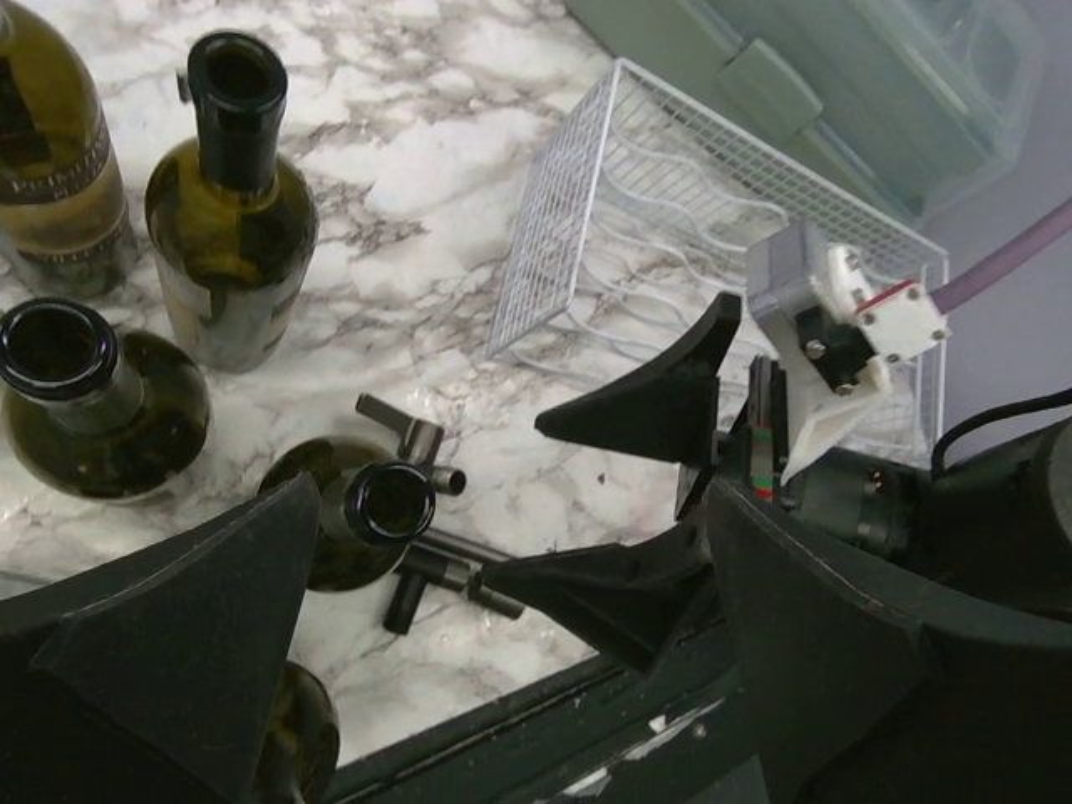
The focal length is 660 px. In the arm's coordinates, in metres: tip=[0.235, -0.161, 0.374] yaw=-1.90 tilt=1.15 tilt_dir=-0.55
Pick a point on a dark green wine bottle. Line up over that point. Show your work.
Dark green wine bottle: at (106, 406)
Where the gripper would land: (421, 513)
Error right in the picture ≈ -0.096 m
Error up in the picture ≈ 0.033 m
Picture right, in the arm's axes = (cos(yaw), sin(yaw)) = (cos(-1.90), sin(-1.90)) = (-0.323, -0.946)
Picture up, in the arm's axes = (-sin(yaw), cos(yaw)) = (0.946, -0.323)
Move = error right * picture right + error up * picture up = -0.096 * (-0.323, -0.946) + 0.033 * (0.946, -0.323) = (0.062, 0.080) m
New position = tip + move = (0.235, -0.161) + (0.062, 0.080) = (0.297, -0.081) m
Length of the move = sqrt(0.062^2 + 0.080^2) = 0.101 m
Lined up already (within 0.02 m)? 0.101 >= 0.02, so no
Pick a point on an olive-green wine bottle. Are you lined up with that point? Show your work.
Olive-green wine bottle: at (228, 208)
Where the gripper would land: (421, 513)
Error right in the picture ≈ -0.069 m
Error up in the picture ≈ 0.128 m
Picture right, in the arm's axes = (cos(yaw), sin(yaw)) = (cos(-1.90), sin(-1.90)) = (-0.323, -0.946)
Picture up, in the arm's axes = (-sin(yaw), cos(yaw)) = (0.946, -0.323)
Move = error right * picture right + error up * picture up = -0.069 * (-0.323, -0.946) + 0.128 * (0.946, -0.323) = (0.143, 0.024) m
New position = tip + move = (0.235, -0.161) + (0.143, 0.024) = (0.378, -0.137) m
Length of the move = sqrt(0.143^2 + 0.024^2) = 0.145 m
Lined up (within 0.02 m)? 0.145 >= 0.02, so no
